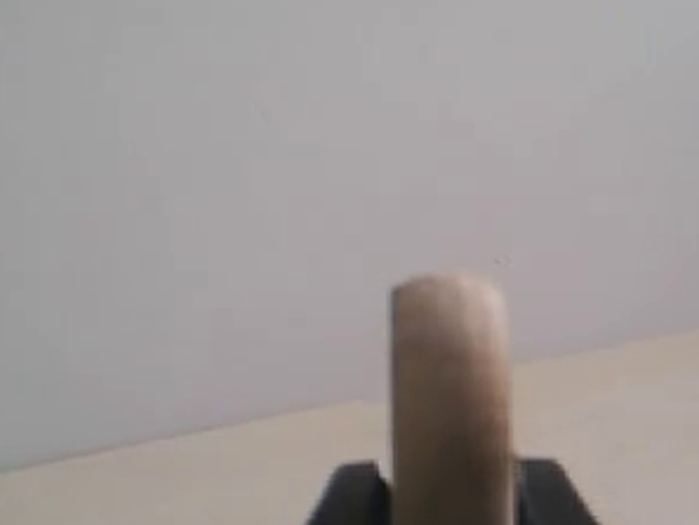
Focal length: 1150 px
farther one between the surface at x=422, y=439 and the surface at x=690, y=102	the surface at x=690, y=102
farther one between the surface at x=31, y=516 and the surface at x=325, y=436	the surface at x=325, y=436
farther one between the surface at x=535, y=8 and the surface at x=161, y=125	the surface at x=535, y=8
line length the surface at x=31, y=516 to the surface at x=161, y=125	0.18 m
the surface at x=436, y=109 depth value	0.61 m
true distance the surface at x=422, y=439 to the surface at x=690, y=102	0.67 m
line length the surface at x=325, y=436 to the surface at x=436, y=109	0.19 m
